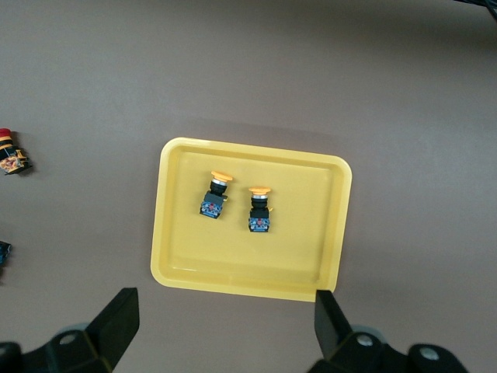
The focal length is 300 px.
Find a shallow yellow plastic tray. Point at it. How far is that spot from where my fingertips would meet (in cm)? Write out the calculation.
Where the fingertips would meet: at (230, 297), depth ~ 16.4 cm
Shallow yellow plastic tray: at (200, 252), depth ~ 55.7 cm
Ahead = object depth - fingertip depth = 55.7 - 16.4 = 39.3 cm
Right of the fingertips ~ -8.1 cm
Down from the fingertips ~ 6.1 cm
Distance = sqrt(ahead**2 + right**2 + down**2) = sqrt(39.3**2 + (-8.1)**2 + 6.1**2) = 40.6 cm
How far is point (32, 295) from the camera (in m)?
0.557
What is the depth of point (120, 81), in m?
0.530
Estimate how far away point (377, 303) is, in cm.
57.1
